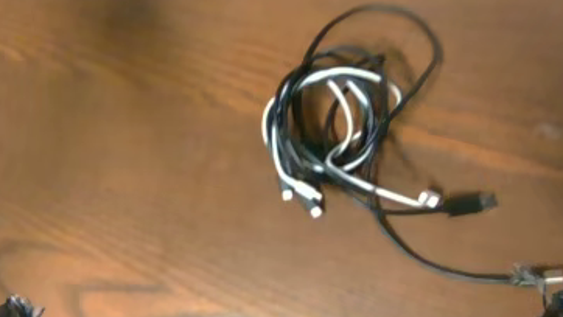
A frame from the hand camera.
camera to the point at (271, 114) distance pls Looks like 0.441m.
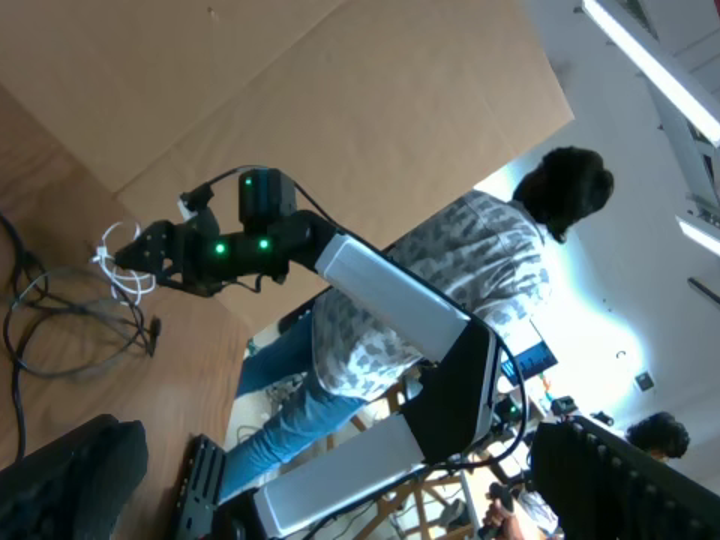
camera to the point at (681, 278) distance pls Looks like 3.867m.
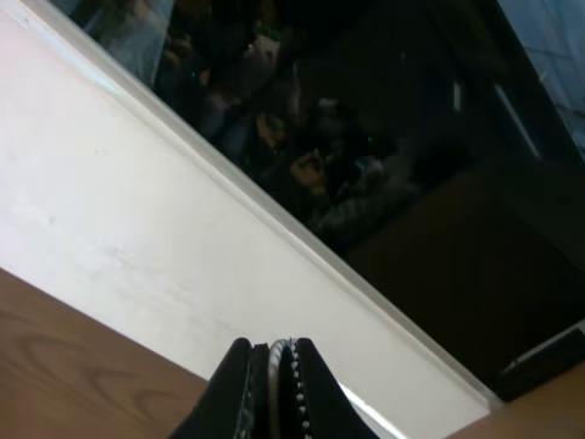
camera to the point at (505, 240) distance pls Looks like 1.050m.
